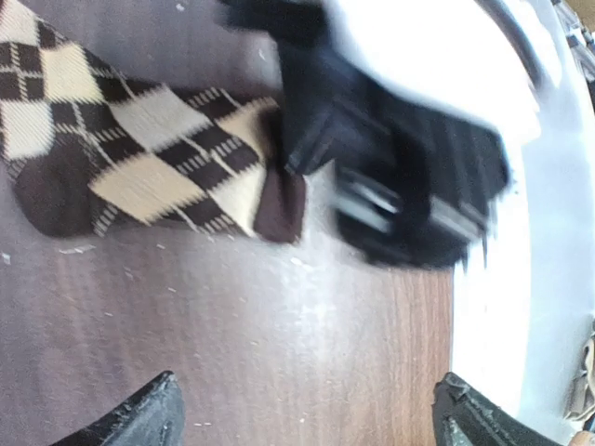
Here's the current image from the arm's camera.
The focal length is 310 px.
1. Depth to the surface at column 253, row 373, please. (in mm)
162 millimeters
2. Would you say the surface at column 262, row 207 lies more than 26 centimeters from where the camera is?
no
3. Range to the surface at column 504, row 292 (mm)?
251 millimeters
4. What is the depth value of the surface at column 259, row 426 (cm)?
16.2 centimeters
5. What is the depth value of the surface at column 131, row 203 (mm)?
139 millimeters
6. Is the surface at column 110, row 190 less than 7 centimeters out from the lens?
no
